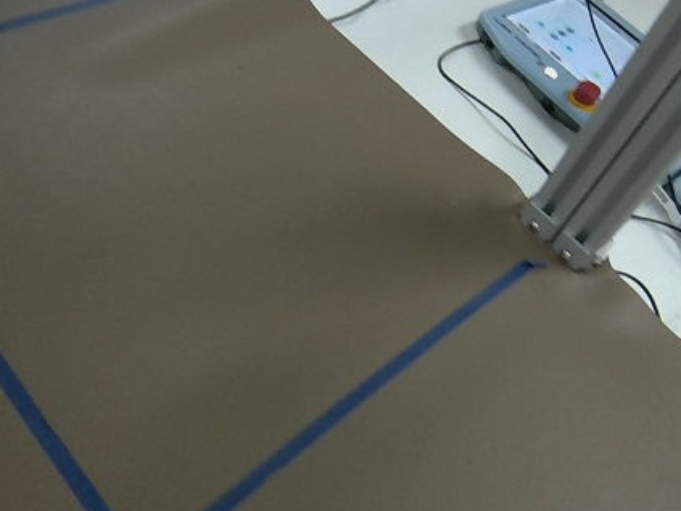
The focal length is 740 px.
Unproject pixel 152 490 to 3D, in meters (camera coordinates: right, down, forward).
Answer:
(-0.101, 0.126, 0.401)

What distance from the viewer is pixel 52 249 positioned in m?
0.475

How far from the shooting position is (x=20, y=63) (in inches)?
22.17

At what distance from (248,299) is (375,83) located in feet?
0.863

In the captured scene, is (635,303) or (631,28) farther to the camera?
(631,28)

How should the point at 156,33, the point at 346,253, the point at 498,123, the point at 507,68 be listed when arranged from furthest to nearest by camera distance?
1. the point at 507,68
2. the point at 498,123
3. the point at 156,33
4. the point at 346,253

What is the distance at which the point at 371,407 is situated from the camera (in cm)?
46.4

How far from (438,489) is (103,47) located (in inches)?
16.64

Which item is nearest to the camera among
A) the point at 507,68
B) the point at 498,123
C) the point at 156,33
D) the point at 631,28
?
the point at 156,33

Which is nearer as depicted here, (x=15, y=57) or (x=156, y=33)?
(x=15, y=57)

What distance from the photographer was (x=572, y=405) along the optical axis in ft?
1.649

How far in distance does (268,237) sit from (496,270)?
0.174 meters

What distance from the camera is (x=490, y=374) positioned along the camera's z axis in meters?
0.501

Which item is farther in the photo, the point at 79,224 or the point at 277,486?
the point at 79,224

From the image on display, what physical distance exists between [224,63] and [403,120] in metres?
0.158

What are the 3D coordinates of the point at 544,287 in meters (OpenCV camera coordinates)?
(0.154, 0.024, 0.560)

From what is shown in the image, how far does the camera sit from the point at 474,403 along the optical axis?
0.484 meters

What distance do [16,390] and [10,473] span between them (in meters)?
0.047

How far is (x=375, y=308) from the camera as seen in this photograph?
51.1 centimetres

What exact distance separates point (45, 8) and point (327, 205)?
28.8 centimetres

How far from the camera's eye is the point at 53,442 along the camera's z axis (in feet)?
1.324

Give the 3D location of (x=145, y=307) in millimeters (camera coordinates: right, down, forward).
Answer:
(-122, 32, 466)

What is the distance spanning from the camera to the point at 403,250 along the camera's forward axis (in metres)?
0.548
